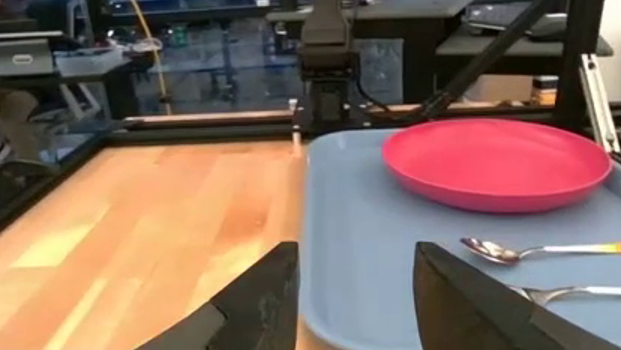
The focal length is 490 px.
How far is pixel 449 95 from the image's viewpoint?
751 mm

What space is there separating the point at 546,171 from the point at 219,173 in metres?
0.405

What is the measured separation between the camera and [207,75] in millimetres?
3593

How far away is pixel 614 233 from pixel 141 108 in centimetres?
261.2

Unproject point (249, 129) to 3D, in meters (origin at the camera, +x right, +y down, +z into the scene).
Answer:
(-0.098, -0.072, 0.786)

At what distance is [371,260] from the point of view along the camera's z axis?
1.401 ft

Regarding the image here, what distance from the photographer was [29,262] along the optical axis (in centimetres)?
45.8

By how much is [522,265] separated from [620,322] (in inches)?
3.36

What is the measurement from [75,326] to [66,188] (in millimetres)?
314

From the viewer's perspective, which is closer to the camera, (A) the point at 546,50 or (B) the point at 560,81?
(B) the point at 560,81

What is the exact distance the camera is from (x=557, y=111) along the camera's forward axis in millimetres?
725

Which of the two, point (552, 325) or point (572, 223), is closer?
point (552, 325)

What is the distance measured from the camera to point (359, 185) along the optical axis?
579 millimetres

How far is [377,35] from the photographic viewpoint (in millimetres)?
1107

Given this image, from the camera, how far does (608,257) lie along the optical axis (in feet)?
1.330

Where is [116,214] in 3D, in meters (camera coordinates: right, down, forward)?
(-0.221, 0.044, 0.549)

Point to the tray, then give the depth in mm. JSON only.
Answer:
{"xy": [351, 281], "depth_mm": 399}

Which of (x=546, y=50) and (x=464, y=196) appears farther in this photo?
(x=546, y=50)
